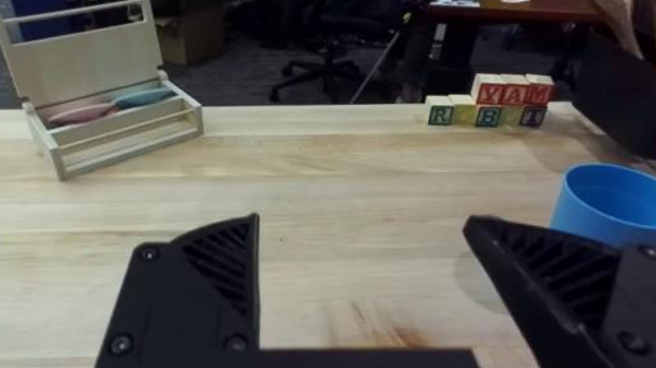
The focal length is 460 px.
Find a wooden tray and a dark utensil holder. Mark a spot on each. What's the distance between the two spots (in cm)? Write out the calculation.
Wooden tray: at (79, 70), depth ≈ 58.3 cm
Dark utensil holder: at (622, 99), depth ≈ 49.3 cm
Difference across the image ≈ 61.9 cm
Depth difference = 58.3 - 49.3 = 9.0 cm
Distance = sqrt(difference across the image^2 + depth difference^2) = sqrt(61.9^2 + 9.0^2) = 62.6 cm
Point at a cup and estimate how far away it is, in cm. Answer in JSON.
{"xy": [613, 205], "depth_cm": 35.2}
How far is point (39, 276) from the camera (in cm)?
39.9
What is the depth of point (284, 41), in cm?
365.8
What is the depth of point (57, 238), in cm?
43.9
